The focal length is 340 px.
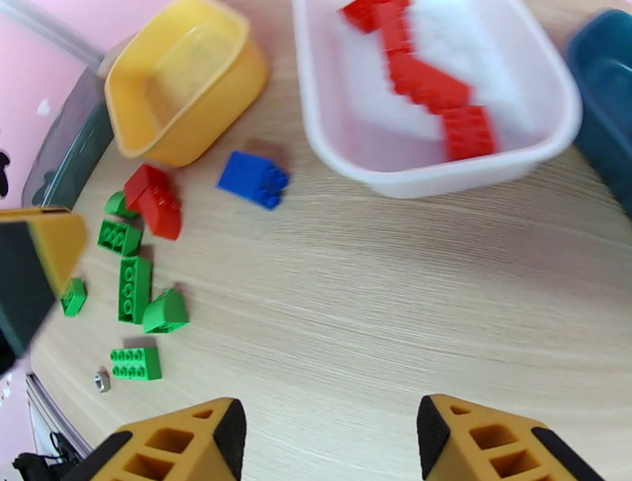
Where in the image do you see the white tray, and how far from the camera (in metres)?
[443, 179], 0.158 metres

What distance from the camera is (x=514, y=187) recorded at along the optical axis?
19.5 cm

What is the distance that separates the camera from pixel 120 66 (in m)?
0.322

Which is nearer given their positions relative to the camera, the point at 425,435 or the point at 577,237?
the point at 425,435

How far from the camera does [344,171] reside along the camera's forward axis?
168 mm

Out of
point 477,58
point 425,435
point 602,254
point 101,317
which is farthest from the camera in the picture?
point 101,317

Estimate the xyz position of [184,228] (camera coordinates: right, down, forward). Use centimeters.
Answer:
(-13.1, -2.0, 28.8)

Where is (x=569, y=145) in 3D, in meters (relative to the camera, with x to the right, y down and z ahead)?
(0.179, -0.076, 0.182)

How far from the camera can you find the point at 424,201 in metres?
0.217

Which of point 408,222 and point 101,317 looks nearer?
point 408,222

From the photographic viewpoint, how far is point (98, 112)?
32.8 cm

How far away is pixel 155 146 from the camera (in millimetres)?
236

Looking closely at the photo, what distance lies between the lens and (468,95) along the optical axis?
0.604 ft

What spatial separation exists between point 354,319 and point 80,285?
0.361 metres

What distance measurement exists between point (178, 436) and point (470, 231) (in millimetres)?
197

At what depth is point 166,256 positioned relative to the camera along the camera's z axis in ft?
0.957

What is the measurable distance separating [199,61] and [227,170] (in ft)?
0.671

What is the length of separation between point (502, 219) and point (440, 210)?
0.044m
